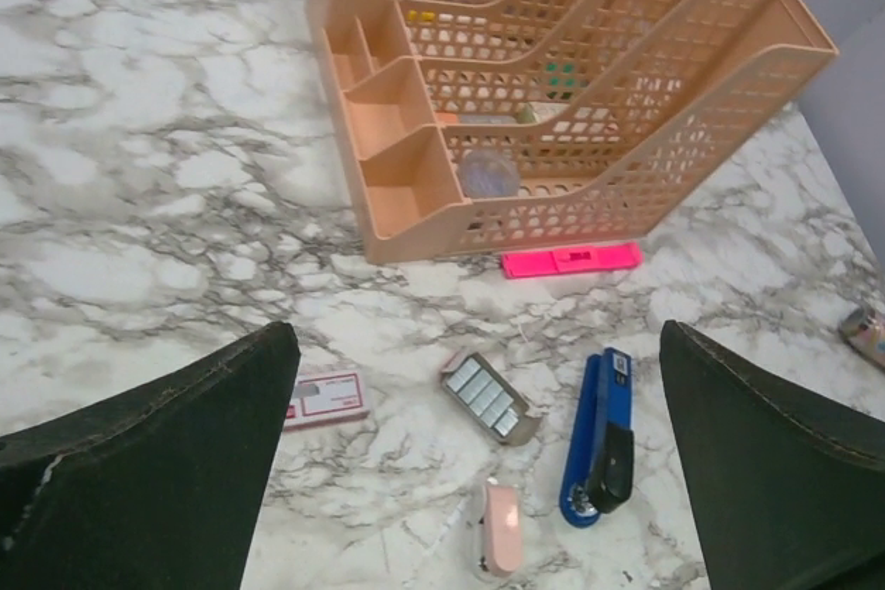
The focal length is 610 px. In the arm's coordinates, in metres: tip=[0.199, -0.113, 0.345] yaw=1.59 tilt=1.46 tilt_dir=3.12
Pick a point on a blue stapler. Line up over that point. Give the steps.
Blue stapler: pixel (599, 473)
Going straight down, the gripper lands at: (310, 542)
Gap right in the picture ≈ 0.197 m
Gap up in the picture ≈ 0.049 m
Picture right, in the arm's axes = (cos(yaw), sin(yaw)) = (cos(1.59), sin(1.59)) = (-0.019, 1.000)
Picture up, in the arm's axes = (-sin(yaw), cos(yaw)) = (-1.000, -0.019)
Move = gap right * picture right + gap up * picture up = 0.197 * (-0.019, 1.000) + 0.049 * (-1.000, -0.019) = (-0.053, 0.196) m
Goal = tip + move = (0.199, -0.113) + (-0.053, 0.196) = (0.146, 0.083) m
Length of the move = sqrt((-0.053)^2 + 0.196^2) = 0.203 m
Already lined up (within 0.02 m)? 0.203 >= 0.02, so no
